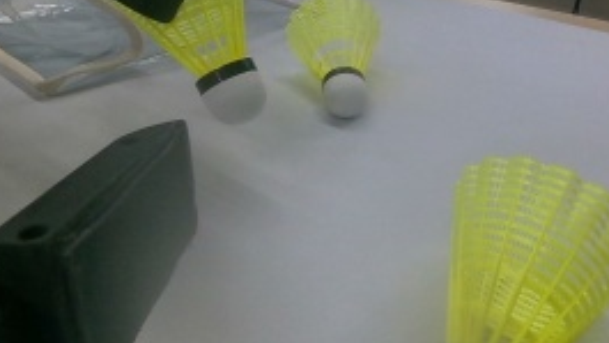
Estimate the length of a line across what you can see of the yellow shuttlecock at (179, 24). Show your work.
Real size: about 3.9 cm
Endpoints: (146, 31), (241, 14)
Size in the image = sqrt((241 - 146)^2 + (31 - 14)^2) = 97 px
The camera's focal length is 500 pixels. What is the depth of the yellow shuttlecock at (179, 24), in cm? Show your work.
Depth = focal length * real size / size in the image = 500 * 3.9 / 97 = 20.1 cm
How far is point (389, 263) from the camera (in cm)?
19.7
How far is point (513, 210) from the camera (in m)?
0.15
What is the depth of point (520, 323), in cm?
13.6
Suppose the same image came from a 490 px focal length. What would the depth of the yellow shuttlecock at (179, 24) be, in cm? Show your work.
Depth = focal length * real size / size in the image = 490 * 3.9 / 97 = 19.7 cm
